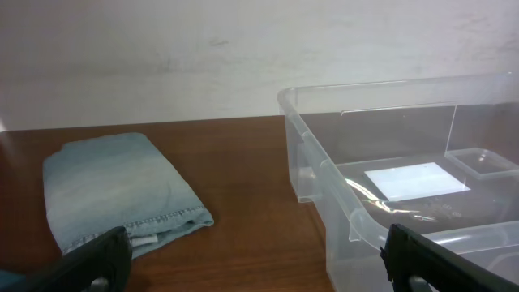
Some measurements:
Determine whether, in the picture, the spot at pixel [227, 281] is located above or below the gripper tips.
Below.
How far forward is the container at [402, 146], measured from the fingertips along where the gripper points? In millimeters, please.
~320 mm.
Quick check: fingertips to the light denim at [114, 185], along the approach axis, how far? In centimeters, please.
~21 cm.
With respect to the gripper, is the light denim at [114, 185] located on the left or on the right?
Left.
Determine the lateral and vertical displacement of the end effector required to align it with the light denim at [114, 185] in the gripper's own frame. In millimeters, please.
Left 189 mm and down 123 mm.
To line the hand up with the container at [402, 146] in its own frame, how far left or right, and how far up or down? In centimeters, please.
Right 24 cm and down 12 cm.
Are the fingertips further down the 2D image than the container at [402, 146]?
Yes.
